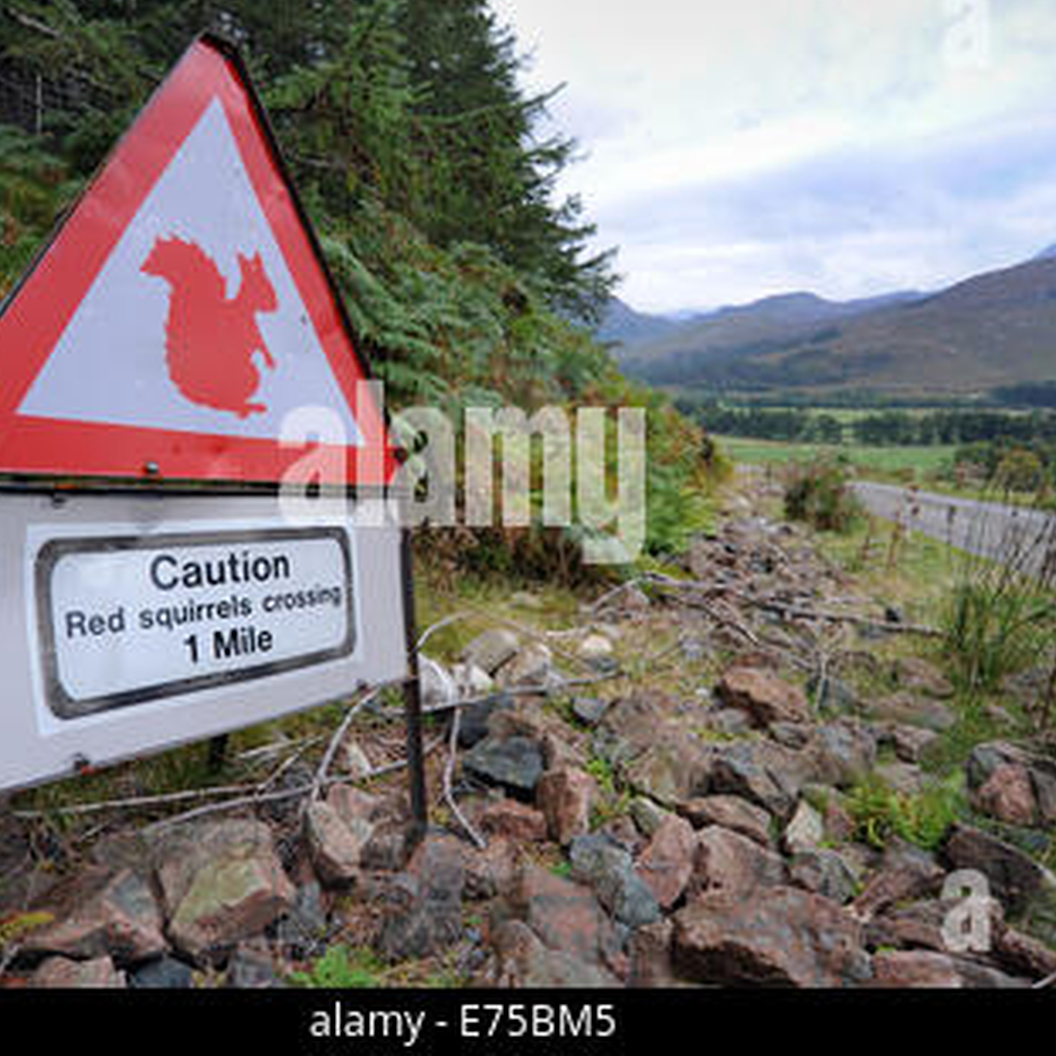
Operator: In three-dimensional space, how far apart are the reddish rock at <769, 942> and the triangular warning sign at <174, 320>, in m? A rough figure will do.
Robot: Roughly 1.28 metres in a straight line.
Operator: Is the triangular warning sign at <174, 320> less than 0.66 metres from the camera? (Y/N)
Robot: N.
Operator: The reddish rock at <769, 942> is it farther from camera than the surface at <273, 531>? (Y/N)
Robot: N.
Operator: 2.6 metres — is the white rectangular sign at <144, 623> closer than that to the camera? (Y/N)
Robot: Y.
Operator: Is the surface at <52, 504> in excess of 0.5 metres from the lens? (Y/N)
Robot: Y.
